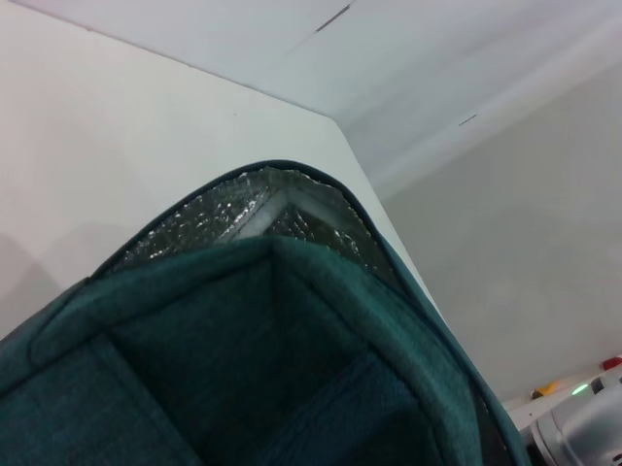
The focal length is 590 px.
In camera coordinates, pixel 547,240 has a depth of 1.6m.
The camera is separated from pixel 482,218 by 1.7m.
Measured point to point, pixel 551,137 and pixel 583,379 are 0.7m apart.
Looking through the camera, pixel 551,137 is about 1.6m away.
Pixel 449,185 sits 1.7m from the camera.
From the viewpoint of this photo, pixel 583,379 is 1.6m away.
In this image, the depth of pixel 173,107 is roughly 0.5m.
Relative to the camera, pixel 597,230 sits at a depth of 1.6m.
